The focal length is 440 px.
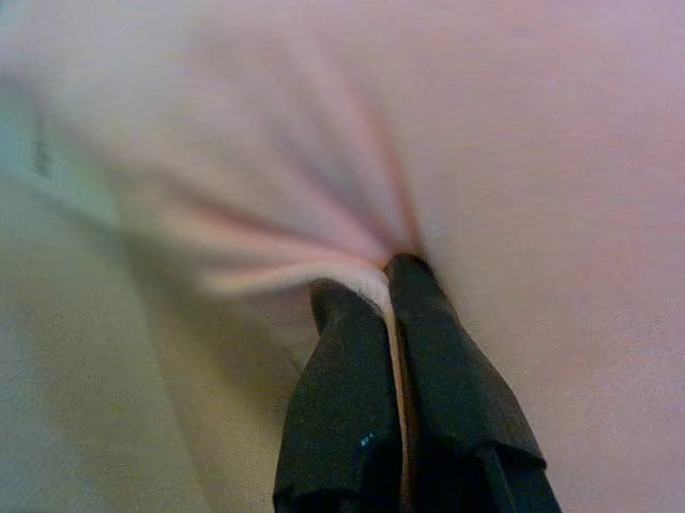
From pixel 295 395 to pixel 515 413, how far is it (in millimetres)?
33

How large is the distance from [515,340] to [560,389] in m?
0.013

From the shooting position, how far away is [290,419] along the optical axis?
0.208ft

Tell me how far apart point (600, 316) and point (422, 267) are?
35mm

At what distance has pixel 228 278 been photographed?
10.4 cm

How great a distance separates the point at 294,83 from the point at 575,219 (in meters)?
0.061

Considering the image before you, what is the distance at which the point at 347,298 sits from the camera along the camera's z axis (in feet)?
0.256

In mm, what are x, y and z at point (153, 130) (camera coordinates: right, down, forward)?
(-45, -30, 101)

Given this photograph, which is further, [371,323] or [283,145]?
[283,145]

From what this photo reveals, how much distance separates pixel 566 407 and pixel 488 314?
0.075 ft

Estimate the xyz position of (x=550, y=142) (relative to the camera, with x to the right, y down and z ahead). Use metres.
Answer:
(0.038, -0.022, 0.081)

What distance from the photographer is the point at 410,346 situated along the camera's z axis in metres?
0.066

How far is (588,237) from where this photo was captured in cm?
8.0

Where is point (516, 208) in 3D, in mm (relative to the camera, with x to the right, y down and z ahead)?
(32, -10, 83)

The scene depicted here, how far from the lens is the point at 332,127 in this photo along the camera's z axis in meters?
0.090

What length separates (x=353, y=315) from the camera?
0.075 meters

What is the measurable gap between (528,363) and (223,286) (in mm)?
69

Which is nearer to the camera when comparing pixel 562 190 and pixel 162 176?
pixel 562 190

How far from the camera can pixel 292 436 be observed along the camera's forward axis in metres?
0.060

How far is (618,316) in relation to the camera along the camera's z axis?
0.081 metres
